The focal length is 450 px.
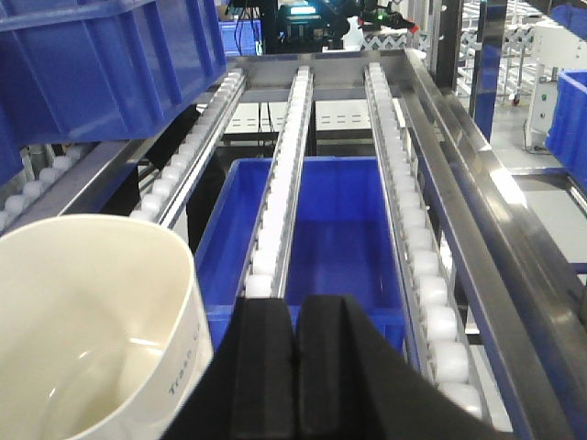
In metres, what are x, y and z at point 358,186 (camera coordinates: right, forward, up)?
(0.139, 0.995, 0.041)

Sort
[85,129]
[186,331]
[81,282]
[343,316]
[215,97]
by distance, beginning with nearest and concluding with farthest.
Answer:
[343,316] → [186,331] → [81,282] → [85,129] → [215,97]

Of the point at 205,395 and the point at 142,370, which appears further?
the point at 142,370

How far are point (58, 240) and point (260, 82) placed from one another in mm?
742

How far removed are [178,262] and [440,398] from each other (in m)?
0.209

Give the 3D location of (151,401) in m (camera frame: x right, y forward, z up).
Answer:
(-0.057, 0.185, -0.079)

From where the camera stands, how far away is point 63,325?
0.968ft

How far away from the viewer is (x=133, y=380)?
12.01 inches

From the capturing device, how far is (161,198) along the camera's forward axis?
20.62 inches

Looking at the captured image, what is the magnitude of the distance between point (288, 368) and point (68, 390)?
26.6 cm

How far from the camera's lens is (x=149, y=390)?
0.181 m

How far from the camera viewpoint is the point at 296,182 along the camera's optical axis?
56.1 centimetres

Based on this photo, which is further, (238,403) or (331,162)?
(331,162)

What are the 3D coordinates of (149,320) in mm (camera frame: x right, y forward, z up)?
(-98, 311, -78)

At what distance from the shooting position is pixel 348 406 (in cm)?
8.2

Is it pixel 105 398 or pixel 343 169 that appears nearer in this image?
pixel 105 398

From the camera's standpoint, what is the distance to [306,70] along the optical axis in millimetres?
910

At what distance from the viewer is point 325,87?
3.059ft

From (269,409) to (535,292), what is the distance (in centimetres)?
31.0

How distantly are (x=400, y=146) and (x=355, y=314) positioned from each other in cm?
52.0

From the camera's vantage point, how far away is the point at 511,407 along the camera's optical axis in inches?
12.73

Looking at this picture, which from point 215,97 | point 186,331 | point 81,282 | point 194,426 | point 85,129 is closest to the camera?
point 194,426

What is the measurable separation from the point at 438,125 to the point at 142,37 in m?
0.399
